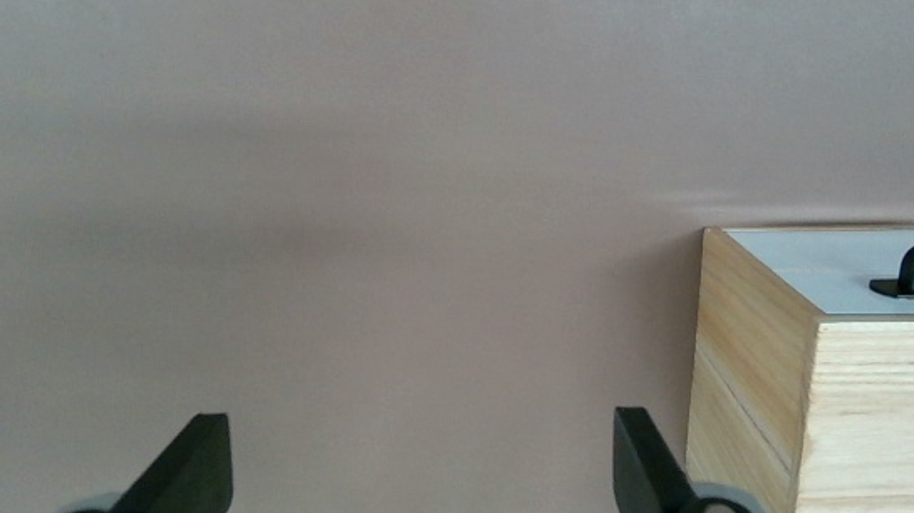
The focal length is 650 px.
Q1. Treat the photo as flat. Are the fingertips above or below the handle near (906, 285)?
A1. below

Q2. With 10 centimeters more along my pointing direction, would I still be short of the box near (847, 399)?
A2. yes

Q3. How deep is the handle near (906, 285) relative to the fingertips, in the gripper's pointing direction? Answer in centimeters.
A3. roughly 28.0 centimeters

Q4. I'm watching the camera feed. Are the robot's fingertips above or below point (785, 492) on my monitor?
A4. above

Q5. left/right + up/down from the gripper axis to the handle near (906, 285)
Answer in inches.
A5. right by 12.4 inches, down by 1.5 inches

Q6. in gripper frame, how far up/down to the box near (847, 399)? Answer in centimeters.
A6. down by 10.4 centimeters

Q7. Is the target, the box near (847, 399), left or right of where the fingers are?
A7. right

